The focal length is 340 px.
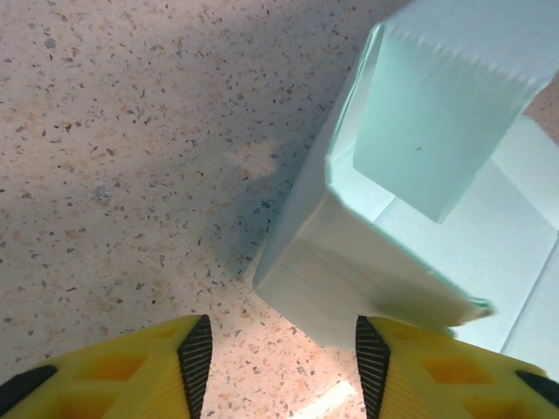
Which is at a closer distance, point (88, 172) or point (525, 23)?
point (525, 23)

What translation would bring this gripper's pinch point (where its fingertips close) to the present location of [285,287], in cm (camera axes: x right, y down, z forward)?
(0.1, -0.6, 3.1)

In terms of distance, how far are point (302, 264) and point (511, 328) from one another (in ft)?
0.575

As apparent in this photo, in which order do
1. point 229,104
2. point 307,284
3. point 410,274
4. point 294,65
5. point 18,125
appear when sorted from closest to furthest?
point 410,274 < point 307,284 < point 18,125 < point 229,104 < point 294,65

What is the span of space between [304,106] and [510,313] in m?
0.178

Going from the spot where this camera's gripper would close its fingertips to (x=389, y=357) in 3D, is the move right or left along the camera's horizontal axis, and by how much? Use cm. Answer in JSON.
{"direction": "right", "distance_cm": 2.2}

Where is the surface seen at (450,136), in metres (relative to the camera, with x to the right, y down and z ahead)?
(0.043, -0.018, 0.086)

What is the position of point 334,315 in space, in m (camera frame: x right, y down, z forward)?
(0.018, 0.035, 0.113)

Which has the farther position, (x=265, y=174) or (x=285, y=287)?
(x=265, y=174)

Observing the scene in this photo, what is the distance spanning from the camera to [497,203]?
0.228 meters

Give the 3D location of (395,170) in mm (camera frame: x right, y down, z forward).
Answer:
(35, -12, 102)

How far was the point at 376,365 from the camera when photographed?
8.0cm

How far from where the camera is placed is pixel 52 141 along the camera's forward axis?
0.138 meters

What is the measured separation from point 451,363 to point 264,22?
7.47 inches

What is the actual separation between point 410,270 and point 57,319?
126 millimetres

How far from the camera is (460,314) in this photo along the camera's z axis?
0.233ft

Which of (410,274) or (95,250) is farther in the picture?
(95,250)

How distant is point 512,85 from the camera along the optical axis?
0.072 m

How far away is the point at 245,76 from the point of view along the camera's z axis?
0.179m

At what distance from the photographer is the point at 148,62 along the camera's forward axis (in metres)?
0.161

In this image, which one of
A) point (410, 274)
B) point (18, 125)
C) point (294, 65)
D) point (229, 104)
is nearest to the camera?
point (410, 274)

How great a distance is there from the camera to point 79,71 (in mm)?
148

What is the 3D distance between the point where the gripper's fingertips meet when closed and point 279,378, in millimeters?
72

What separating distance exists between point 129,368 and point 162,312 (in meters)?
0.073

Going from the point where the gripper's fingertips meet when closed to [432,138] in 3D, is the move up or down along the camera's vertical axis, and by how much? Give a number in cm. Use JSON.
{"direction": "up", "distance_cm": 5.3}

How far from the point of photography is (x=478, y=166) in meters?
0.086

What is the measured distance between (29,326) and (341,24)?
0.226 metres
